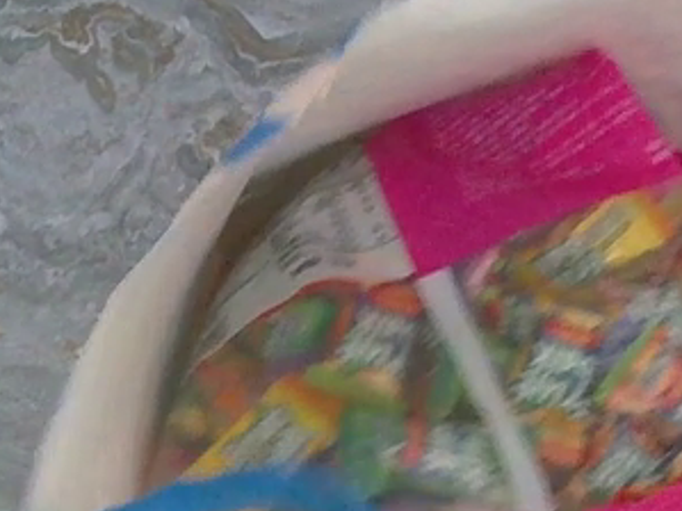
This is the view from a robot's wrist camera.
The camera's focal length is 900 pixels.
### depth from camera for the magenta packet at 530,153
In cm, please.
26.2 cm.

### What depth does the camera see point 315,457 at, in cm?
22.8 cm.

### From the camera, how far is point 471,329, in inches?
9.5 in.

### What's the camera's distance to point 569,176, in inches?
10.1 in.

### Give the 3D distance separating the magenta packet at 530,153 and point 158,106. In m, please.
0.207 m.

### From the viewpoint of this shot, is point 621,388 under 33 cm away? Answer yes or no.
Yes.

